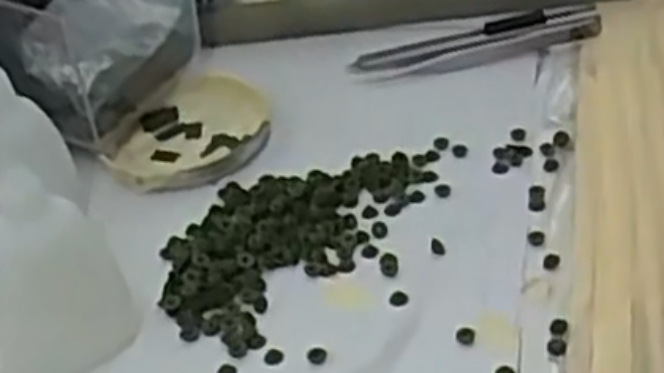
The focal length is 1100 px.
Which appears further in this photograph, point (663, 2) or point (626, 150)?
point (663, 2)

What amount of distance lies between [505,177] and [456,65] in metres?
0.099

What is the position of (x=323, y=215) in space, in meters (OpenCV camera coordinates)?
(-0.003, 0.012, 0.471)

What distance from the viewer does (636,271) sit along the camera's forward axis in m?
0.417

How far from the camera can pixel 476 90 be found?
0.541 m

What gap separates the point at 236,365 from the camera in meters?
0.416

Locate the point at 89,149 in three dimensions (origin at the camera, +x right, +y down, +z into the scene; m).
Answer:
(-0.110, -0.017, 0.523)

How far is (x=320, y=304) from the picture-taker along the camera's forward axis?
0.435 m

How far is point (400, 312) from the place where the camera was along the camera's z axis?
0.426 m

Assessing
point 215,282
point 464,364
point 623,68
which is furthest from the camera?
point 623,68

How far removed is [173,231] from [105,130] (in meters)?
0.081

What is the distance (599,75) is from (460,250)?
13.9 centimetres

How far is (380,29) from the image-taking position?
0.595 metres

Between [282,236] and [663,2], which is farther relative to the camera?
[663,2]

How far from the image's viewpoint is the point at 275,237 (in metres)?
0.461

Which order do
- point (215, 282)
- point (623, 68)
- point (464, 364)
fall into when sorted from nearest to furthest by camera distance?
point (464, 364)
point (215, 282)
point (623, 68)

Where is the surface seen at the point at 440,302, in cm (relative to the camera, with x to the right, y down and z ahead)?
(4.2, 4.5, 42.6)

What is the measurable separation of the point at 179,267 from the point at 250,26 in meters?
0.184

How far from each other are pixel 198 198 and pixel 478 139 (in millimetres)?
129

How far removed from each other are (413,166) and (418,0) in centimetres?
13.4

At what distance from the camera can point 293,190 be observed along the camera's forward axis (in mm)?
488

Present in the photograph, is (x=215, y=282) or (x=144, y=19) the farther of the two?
(x=144, y=19)

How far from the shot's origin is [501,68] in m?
0.554
